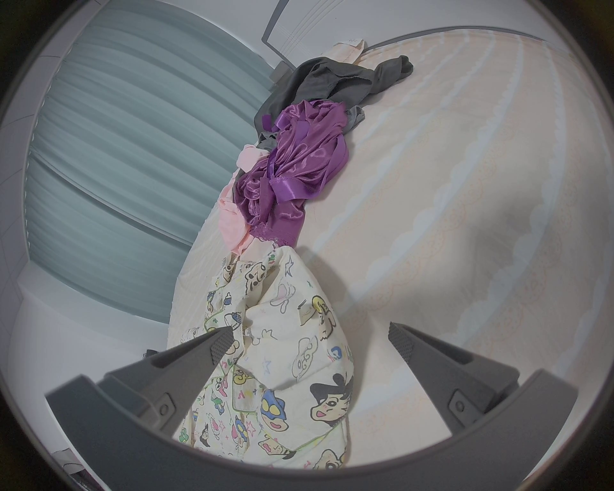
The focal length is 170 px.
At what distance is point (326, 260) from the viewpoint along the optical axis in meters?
0.18

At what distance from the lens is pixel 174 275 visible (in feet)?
5.09

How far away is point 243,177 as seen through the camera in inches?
11.00

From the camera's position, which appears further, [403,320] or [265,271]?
[265,271]

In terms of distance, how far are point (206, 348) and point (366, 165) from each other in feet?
0.77

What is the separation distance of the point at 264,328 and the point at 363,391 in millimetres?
131

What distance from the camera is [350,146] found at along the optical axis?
235 millimetres

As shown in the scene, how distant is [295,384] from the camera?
4.28 inches

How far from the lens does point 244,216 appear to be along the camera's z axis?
299mm

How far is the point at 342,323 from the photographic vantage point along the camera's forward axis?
0.14 meters

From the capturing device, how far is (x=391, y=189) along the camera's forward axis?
156 millimetres

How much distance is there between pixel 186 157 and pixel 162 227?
693mm

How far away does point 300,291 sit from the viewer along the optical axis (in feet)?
0.55

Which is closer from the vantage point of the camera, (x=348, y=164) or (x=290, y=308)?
(x=290, y=308)

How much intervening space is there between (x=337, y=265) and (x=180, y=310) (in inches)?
36.57

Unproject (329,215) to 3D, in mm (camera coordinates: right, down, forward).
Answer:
(29, -39, 206)

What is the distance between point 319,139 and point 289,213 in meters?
0.12

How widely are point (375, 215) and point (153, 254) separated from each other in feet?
6.64

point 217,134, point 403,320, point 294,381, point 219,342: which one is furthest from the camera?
point 217,134

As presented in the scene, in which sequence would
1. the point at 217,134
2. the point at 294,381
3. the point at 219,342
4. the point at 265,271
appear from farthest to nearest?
the point at 217,134, the point at 265,271, the point at 294,381, the point at 219,342

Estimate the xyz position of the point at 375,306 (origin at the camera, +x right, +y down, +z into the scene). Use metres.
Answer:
(0.056, 0.049, 0.124)

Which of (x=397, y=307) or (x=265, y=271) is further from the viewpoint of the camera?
(x=265, y=271)

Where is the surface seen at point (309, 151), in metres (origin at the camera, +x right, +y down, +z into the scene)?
(0.004, -0.136, 0.220)
